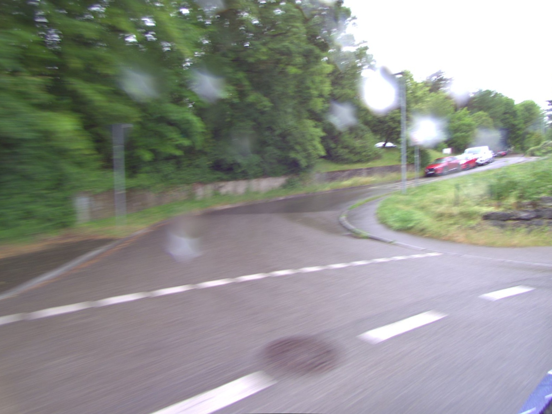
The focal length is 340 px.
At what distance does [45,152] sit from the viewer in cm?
845

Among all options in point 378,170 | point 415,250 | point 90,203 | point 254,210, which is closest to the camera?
point 415,250

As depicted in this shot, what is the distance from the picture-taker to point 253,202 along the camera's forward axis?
20052 millimetres

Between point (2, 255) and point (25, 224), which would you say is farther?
point (25, 224)

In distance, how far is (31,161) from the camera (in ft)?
26.2

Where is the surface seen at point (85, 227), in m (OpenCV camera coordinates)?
(-5.13, 0.53, 9.38)

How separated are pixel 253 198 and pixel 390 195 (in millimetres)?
8049

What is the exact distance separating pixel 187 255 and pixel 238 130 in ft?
48.6

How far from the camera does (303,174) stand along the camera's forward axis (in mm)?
25860

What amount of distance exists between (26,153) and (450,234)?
38.4 ft

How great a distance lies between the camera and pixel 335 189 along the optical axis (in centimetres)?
2574

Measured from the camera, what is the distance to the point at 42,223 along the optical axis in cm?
834

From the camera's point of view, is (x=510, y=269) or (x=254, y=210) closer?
(x=510, y=269)

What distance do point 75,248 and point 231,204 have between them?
11.7m

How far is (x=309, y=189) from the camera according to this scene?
24.4 meters

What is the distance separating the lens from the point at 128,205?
524 inches

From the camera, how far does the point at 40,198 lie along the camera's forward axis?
8540mm

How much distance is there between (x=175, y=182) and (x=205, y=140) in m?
3.09

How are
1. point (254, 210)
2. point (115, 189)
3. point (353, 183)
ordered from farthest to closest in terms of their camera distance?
point (353, 183) > point (254, 210) > point (115, 189)

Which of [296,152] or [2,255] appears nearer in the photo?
[2,255]

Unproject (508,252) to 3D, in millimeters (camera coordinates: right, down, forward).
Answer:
(6421, 1203, 9326)

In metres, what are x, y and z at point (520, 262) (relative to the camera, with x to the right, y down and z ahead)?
(6.04, 1.32, 8.30)

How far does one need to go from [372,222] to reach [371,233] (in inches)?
70.3
